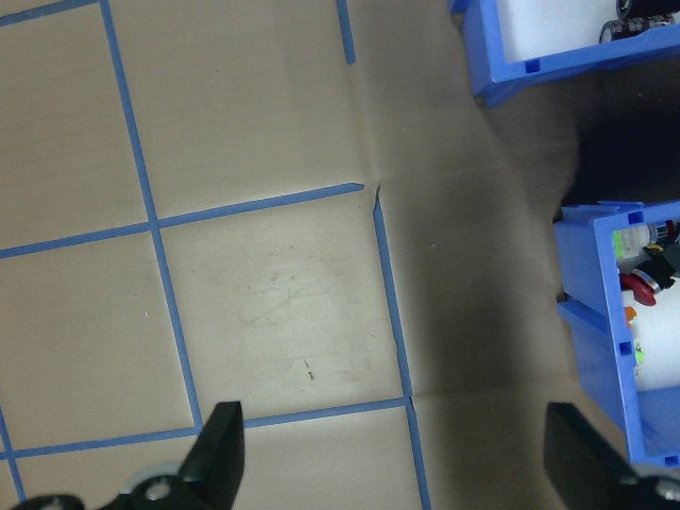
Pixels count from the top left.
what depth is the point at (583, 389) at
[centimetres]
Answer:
Maybe 49.7 centimetres.
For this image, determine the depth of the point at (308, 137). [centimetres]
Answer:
Looks like 50.7 centimetres.
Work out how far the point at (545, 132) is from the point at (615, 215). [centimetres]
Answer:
Around 15.3 centimetres, point to point.
